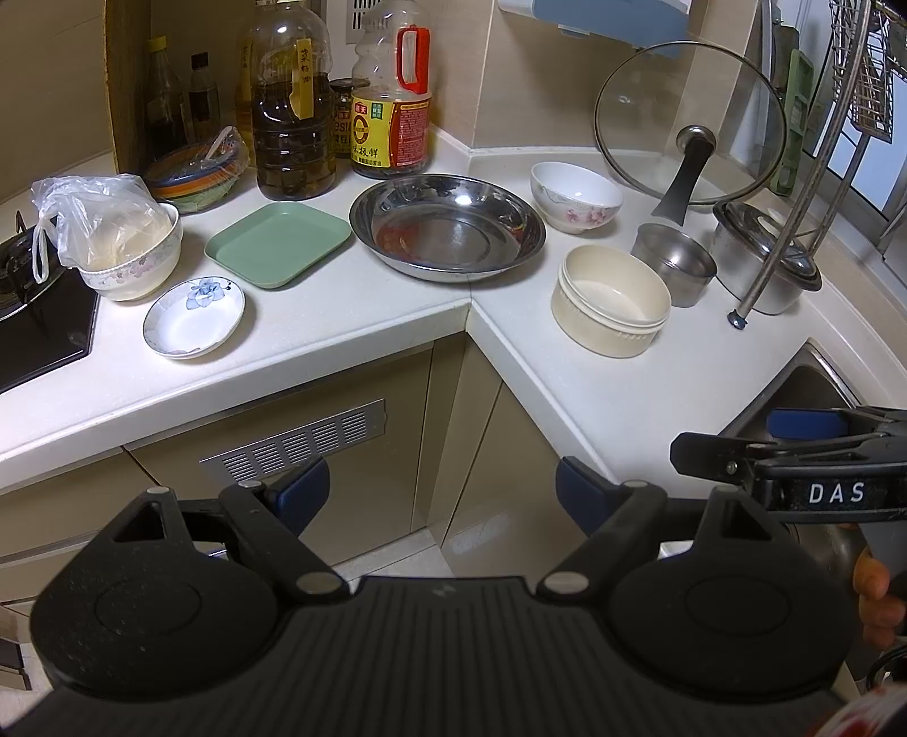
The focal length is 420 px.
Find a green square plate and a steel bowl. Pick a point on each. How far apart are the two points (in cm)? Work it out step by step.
Green square plate: at (282, 239), depth: about 43.2 cm
Steel bowl: at (448, 228), depth: about 46.8 cm
Gap in the image plane: about 18.6 cm
Depth gap = 46.8 - 43.2 = 3.6 cm
Distance = sqrt(gap in the image plane^2 + depth gap^2) = sqrt(18.6^2 + 3.6^2) = 18.9 cm
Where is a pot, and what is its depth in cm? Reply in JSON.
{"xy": [744, 234], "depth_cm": 41.9}
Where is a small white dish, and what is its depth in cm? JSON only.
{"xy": [193, 318], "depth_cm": 34.3}
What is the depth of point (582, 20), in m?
0.349
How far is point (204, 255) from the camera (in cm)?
40.8
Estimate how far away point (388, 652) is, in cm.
4.5
